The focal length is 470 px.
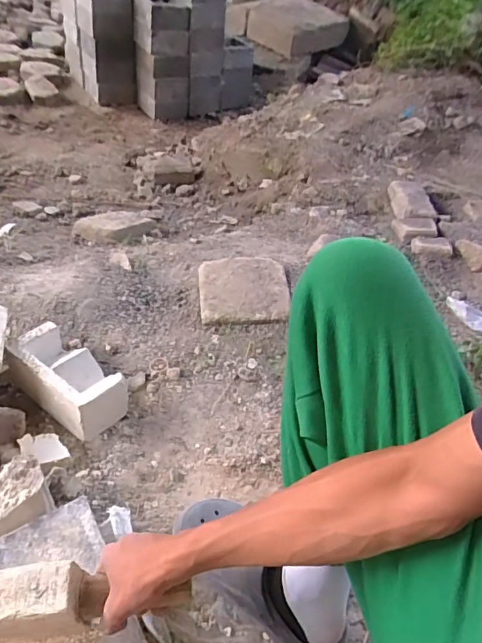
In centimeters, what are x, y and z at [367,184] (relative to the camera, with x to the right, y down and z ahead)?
(42.1, -44.7, 160.4)

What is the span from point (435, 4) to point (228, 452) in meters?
2.340

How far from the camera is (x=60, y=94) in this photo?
2405mm

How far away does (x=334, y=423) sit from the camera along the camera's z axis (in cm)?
44.2

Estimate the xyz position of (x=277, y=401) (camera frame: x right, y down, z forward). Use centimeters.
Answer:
(7.1, 15.7, 89.1)

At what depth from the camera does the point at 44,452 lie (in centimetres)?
74.2

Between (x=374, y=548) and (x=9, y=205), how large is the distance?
5.682ft

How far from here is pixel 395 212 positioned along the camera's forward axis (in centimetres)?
142.3

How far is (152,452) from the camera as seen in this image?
0.796 metres

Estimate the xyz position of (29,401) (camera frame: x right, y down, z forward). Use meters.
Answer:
(-0.379, 0.147, 0.844)

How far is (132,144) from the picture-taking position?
2.197 metres

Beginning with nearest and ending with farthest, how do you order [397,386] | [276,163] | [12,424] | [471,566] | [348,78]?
[471,566] < [397,386] < [12,424] < [276,163] < [348,78]

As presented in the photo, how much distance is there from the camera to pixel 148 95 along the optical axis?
2.423 m

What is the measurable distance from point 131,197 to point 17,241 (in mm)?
514

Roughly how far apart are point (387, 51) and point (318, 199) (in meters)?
1.240

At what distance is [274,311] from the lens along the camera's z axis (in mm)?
1018

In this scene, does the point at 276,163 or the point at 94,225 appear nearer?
the point at 94,225

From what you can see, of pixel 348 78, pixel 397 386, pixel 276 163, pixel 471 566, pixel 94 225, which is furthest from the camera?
pixel 348 78

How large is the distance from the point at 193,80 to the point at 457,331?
72.19 inches

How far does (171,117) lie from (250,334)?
1.822 metres

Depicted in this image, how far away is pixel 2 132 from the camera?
2.104 meters

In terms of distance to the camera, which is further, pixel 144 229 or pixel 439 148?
pixel 439 148

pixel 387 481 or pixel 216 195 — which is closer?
pixel 387 481
